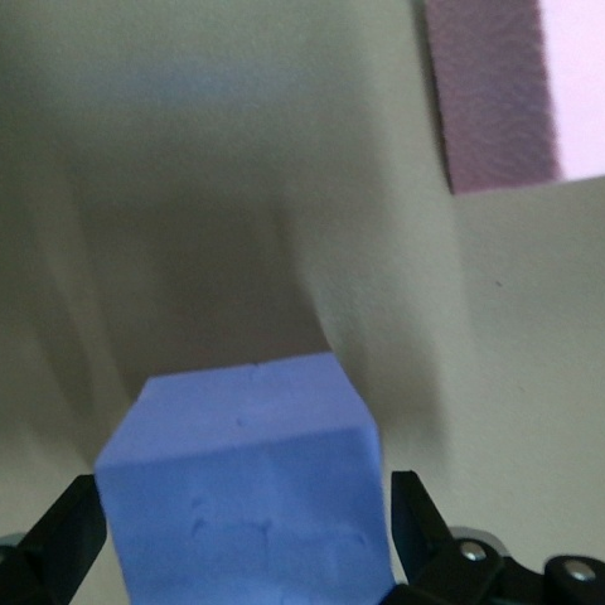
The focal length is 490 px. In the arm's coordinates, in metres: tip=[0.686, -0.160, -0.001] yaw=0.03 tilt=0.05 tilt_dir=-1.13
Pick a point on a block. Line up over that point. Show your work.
Block: pixel (241, 473)
Spot straight below the gripper: (249, 481)
Error right in the picture ≈ 0.000 m
Error up in the picture ≈ 0.031 m
Picture right, in the arm's axes = (cos(yaw), sin(yaw)) = (cos(0.03), sin(0.03)) = (1.000, 0.030)
Picture up, in the arm's axes = (-sin(yaw), cos(yaw)) = (-0.030, 1.000)
Move = error right · picture right + error up · picture up = 0.000 · (1.000, 0.030) + 0.031 · (-0.030, 1.000) = (-0.001, 0.031) m
Target = tip + move = (0.686, -0.160) + (-0.001, 0.031) = (0.685, -0.129) m
Distance to move = √((-0.001)² + 0.031²) = 0.031 m
Lined up to begin with (within 0.02 m)? 0.031 ≥ 0.02, so no
